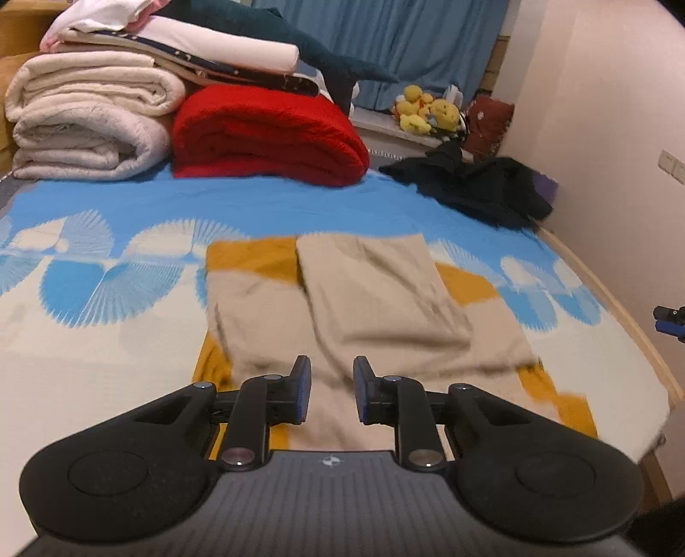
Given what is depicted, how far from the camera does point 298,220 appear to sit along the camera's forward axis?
2.306 feet

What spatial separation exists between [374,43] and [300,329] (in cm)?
201.1

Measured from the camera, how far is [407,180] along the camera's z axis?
114.7cm

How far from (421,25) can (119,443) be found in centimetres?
240.5

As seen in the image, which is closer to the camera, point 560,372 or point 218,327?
point 218,327

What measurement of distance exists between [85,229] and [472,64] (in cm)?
243.9

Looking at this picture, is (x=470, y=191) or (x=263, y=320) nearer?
(x=263, y=320)

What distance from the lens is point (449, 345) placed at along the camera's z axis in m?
0.462

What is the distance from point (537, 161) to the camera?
147.3 centimetres

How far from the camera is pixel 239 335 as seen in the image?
368 mm

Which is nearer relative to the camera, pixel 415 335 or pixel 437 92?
pixel 415 335

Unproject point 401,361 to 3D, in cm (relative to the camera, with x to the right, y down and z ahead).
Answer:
(9.2, 10.5, 42.1)

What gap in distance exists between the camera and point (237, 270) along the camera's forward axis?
474 mm

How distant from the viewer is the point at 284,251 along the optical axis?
0.518 m

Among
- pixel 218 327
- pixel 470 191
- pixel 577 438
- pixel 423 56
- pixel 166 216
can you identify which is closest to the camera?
pixel 577 438

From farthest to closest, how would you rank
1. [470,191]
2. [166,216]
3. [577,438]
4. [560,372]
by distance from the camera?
1. [470,191]
2. [166,216]
3. [560,372]
4. [577,438]

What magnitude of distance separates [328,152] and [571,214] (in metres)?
1.333

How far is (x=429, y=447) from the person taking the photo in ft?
0.205

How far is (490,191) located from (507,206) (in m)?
0.086

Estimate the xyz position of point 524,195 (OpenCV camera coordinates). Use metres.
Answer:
(0.754, -0.356, 1.064)

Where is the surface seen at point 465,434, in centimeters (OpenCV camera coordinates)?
(3.4, 3.9, 7.1)

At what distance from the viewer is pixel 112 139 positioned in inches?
23.69

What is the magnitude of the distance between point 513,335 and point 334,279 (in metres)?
0.363
